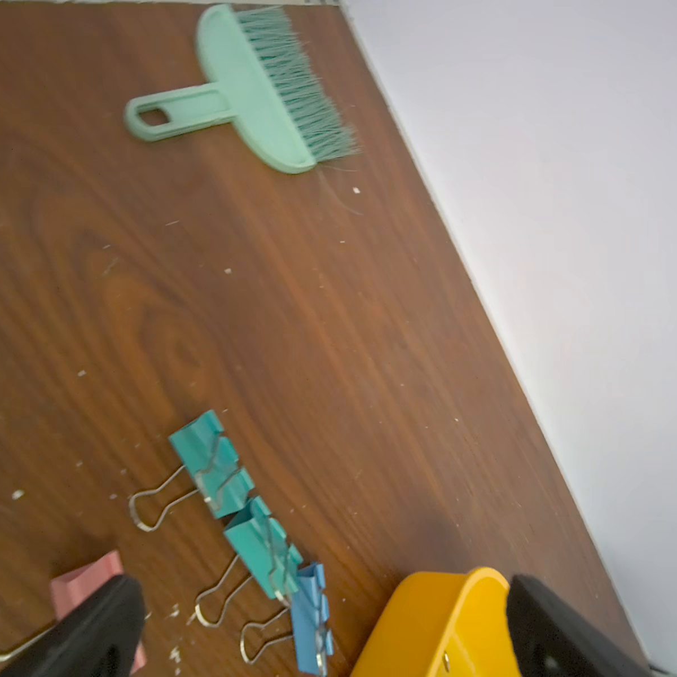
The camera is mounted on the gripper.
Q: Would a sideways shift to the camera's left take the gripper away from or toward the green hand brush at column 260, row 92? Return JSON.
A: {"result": "toward"}
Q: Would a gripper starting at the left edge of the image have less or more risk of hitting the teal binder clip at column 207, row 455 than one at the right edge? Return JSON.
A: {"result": "more"}
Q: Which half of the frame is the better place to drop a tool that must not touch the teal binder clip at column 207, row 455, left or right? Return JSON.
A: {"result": "right"}
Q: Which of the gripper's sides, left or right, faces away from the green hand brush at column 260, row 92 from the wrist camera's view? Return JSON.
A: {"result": "right"}
